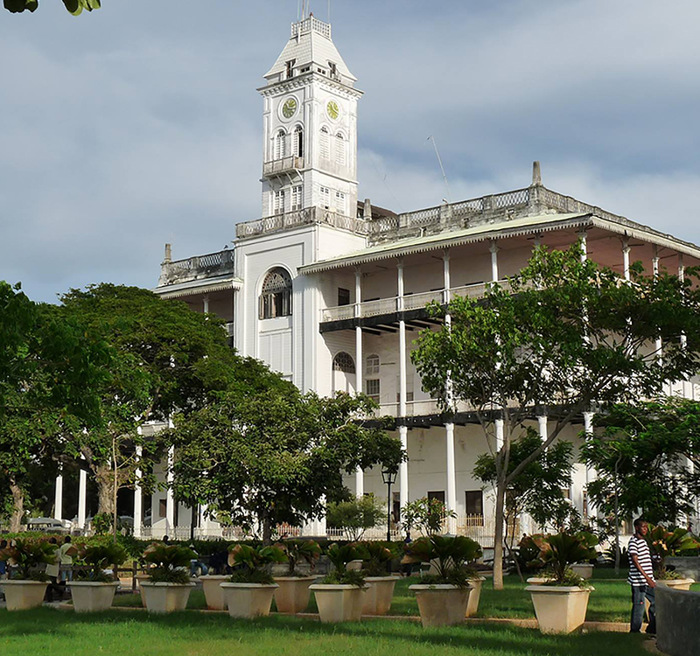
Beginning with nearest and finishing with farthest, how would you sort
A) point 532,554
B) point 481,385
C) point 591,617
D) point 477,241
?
point 591,617 → point 481,385 → point 532,554 → point 477,241

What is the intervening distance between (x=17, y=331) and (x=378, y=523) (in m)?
29.0

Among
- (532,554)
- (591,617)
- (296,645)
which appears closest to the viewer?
(296,645)

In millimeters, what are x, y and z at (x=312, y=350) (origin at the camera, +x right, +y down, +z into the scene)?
(-1579, 948, 46281)

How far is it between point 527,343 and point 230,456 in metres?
11.0

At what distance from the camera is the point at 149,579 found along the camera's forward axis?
18.4m

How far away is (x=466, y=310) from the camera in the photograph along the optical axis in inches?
930

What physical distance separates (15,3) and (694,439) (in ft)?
59.8

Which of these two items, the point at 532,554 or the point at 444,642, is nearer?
the point at 444,642

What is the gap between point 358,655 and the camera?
12.2 m

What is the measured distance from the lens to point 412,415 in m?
42.6

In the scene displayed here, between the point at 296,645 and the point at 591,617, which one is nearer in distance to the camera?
the point at 296,645

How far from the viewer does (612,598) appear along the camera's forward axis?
19.3m

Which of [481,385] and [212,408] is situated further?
[212,408]

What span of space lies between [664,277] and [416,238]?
23833 mm

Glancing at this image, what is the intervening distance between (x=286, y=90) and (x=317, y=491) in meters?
25.2

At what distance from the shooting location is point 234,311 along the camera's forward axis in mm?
50188

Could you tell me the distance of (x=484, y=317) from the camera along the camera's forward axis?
23.2m

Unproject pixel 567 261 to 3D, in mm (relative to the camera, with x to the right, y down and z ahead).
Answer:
(4605, -1418, 23078)

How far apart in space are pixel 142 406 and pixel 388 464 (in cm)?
794

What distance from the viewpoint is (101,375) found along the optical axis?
14.9m

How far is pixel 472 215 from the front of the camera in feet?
148

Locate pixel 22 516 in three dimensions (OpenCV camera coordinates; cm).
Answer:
(-1595, 918, 5303)
